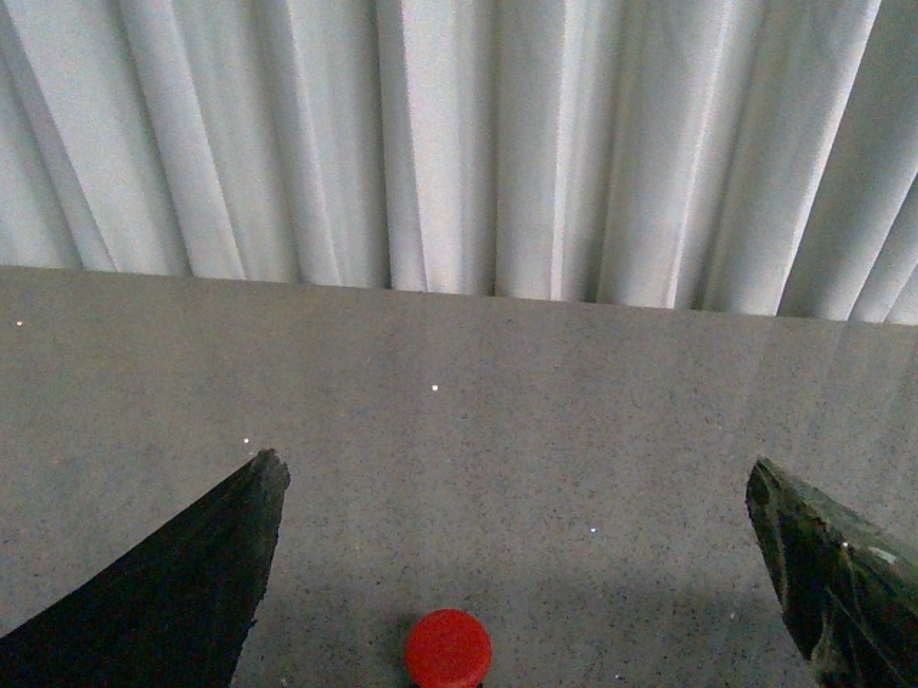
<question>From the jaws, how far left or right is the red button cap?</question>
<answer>left 13 millimetres</answer>
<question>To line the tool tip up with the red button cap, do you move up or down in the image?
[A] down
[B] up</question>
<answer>A</answer>
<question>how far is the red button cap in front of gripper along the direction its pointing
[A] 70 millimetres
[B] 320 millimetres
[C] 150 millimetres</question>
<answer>A</answer>
